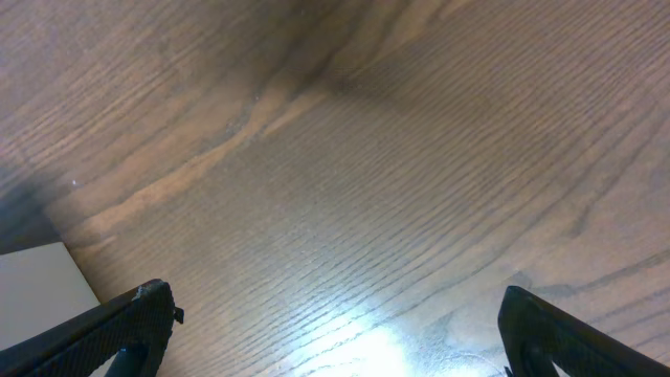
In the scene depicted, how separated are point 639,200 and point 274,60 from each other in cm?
27.1

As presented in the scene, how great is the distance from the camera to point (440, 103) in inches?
9.35

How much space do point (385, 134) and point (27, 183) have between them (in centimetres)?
28.3

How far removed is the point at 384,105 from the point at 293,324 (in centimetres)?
17.4

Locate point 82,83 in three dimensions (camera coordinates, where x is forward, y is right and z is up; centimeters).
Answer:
(25.9, -19.2, 8.0)

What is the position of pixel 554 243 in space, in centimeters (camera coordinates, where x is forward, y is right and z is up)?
(23.6, 15.6, -3.9)

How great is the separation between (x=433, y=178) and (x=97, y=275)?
269mm

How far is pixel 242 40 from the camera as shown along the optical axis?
0.25m

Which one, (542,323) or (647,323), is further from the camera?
(647,323)

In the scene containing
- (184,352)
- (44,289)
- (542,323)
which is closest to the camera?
(542,323)

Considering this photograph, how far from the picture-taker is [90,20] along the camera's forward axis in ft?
0.84

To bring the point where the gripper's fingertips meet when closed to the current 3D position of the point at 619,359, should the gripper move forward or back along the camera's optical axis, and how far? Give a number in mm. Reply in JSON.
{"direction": "back", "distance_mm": 38}

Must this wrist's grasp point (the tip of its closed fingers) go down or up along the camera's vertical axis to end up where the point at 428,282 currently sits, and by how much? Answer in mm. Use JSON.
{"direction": "down", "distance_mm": 34}

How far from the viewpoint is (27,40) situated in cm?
26.1

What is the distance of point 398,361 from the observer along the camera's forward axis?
24.9cm

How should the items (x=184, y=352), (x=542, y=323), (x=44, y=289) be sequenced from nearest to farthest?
(x=542, y=323) < (x=44, y=289) < (x=184, y=352)

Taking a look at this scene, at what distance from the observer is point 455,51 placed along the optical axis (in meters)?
0.23

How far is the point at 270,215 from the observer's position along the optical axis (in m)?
0.25

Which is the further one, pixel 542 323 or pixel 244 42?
pixel 244 42

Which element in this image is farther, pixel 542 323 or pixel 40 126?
pixel 40 126

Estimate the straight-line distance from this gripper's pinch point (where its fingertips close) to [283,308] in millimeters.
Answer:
173

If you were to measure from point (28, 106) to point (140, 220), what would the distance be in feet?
0.42

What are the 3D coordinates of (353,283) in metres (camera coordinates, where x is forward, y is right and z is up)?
(0.249, 0.016, -0.070)

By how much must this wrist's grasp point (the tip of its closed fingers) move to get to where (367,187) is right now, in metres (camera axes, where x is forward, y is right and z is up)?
(0.150, 0.026, 0.034)

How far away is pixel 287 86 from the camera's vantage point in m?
0.25

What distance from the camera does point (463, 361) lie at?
245 mm

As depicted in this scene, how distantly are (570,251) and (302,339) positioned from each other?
202 millimetres
